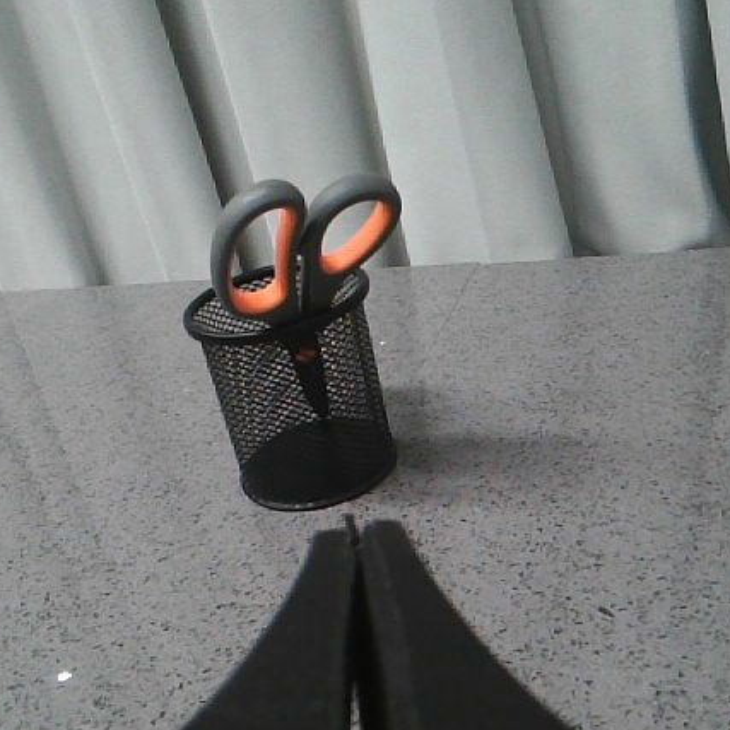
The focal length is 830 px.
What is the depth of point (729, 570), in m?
0.314
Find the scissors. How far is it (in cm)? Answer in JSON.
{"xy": [303, 243], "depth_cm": 32.3}
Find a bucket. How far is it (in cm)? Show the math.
Location: (296, 406)
Edge pixels: (221, 406), (378, 380)
Size in the image = √((378 - 221)² + (406 - 380)²) = 159 px
True size ≈ 7.5 cm
Depth = focal length · true size / size in the image = 830 · 7.5 / 159 = 39.2 cm
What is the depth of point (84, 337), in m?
0.676
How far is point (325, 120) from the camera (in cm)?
65.6
